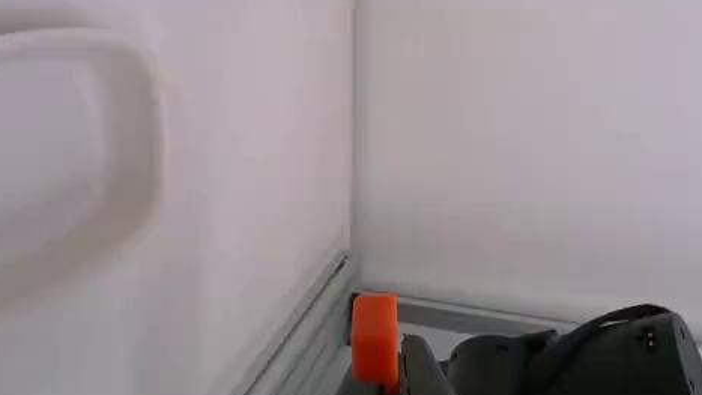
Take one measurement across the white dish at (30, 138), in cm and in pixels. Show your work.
True size ~ 14.4 cm
Edges: (29, 32), (29, 302)
Size in the image = 302 - 32 = 270 px
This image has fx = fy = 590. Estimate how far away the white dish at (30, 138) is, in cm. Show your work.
Depth = focal length * true size / size in the image = 590 * 14.4 / 270 = 31.5 cm
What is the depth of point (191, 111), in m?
0.505
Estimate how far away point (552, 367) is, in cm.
26.0
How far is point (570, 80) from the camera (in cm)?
85.7
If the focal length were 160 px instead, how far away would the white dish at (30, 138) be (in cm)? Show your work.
Depth = focal length * true size / size in the image = 160 * 14.4 / 270 = 8.5 cm
